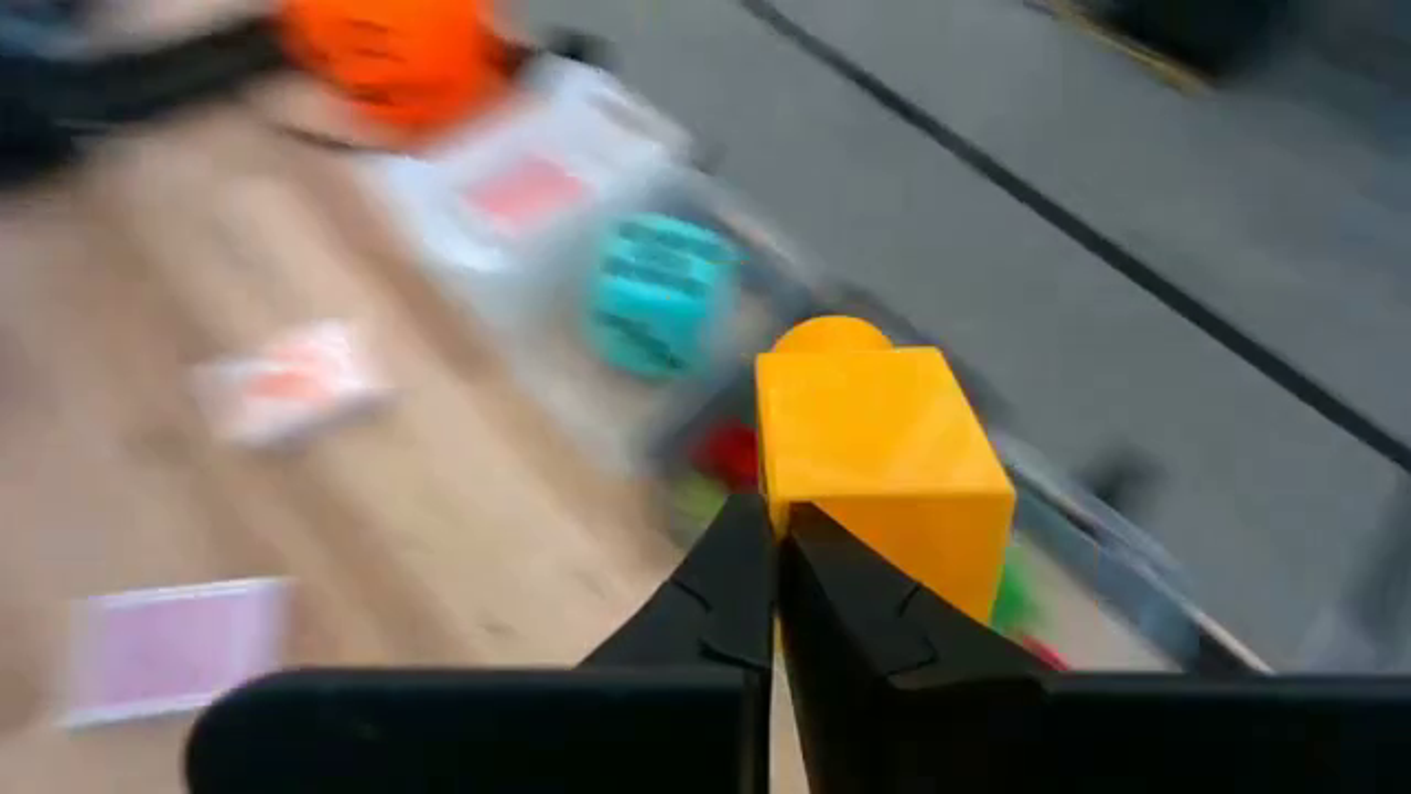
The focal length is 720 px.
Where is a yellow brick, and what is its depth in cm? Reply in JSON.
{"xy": [885, 451], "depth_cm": 10.6}
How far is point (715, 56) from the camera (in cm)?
215.8
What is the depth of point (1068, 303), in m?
1.783
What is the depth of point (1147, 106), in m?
2.229
